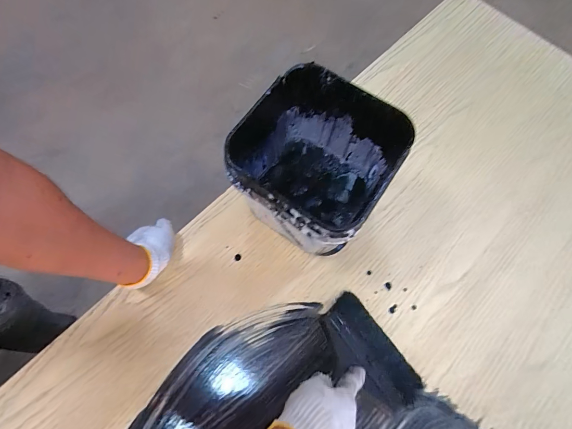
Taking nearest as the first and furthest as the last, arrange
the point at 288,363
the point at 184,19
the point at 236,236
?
the point at 288,363 → the point at 236,236 → the point at 184,19

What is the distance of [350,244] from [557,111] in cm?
56.7

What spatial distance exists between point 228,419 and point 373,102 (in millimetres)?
508

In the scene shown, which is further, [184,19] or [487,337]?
[184,19]

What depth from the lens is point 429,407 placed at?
47.3 cm

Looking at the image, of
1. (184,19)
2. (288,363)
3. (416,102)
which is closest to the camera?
(288,363)

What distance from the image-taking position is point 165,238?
1.721ft

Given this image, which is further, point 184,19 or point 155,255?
point 184,19

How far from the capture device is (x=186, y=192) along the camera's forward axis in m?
1.235

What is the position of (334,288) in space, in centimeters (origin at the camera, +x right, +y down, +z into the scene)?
(8.3, 12.7, 53.0)

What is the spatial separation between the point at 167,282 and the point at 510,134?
29.40 inches

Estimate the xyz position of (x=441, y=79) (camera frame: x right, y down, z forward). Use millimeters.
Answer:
(345, -301, 689)

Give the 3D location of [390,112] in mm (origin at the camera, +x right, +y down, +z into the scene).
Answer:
(145, -141, 429)

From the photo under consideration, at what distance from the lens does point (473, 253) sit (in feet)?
1.821

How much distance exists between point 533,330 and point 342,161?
0.424 meters

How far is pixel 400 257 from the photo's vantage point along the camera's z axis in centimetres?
55.5

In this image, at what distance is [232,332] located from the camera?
1.649 ft

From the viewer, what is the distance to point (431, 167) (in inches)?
24.57

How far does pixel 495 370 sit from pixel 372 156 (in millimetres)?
391

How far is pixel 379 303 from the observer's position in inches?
20.60

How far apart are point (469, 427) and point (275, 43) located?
121.0 centimetres

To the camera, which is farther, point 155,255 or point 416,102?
point 416,102

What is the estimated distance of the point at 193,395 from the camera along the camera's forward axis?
1.545ft
